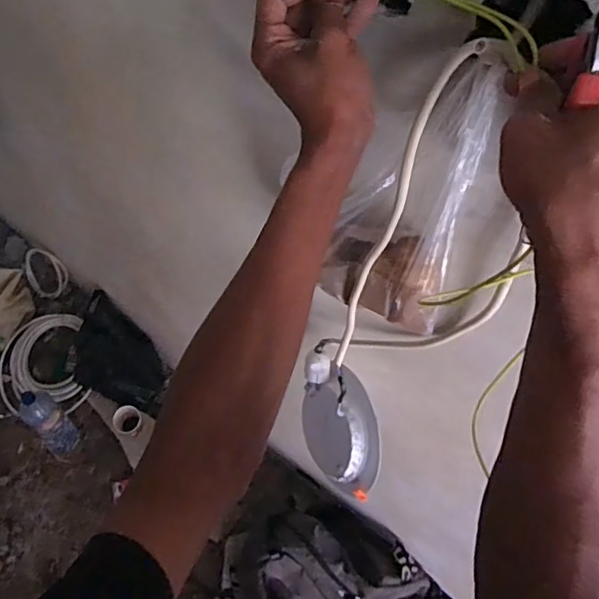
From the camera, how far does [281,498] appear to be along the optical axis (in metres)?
1.32

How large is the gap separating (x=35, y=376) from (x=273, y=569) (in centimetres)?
83.1

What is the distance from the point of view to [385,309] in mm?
541

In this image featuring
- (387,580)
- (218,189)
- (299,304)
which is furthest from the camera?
(387,580)

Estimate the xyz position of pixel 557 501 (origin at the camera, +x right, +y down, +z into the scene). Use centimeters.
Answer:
(13.5, 10.5, 31.2)

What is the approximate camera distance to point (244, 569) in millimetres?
1323

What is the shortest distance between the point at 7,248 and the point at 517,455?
1.80 m

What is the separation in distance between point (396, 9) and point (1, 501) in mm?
1496

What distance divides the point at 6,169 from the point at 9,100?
0.25m

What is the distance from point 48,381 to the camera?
146.8 cm

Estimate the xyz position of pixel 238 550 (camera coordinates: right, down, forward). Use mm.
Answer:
(-156, 605, 1340)

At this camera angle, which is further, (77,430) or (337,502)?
(77,430)

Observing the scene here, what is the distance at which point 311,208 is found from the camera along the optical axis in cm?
36.8

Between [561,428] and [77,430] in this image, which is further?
[77,430]

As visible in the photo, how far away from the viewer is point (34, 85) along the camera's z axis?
164.5cm

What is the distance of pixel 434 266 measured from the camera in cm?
48.6

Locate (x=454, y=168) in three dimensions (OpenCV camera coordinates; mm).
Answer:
(118, -102, 412)

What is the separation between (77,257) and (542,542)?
1440 millimetres

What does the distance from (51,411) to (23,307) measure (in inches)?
17.26

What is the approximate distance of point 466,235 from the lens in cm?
47.5

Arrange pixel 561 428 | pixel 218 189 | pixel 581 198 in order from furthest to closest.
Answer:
pixel 218 189
pixel 561 428
pixel 581 198

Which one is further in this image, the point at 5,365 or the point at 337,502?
the point at 5,365

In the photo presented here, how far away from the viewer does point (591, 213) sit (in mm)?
269
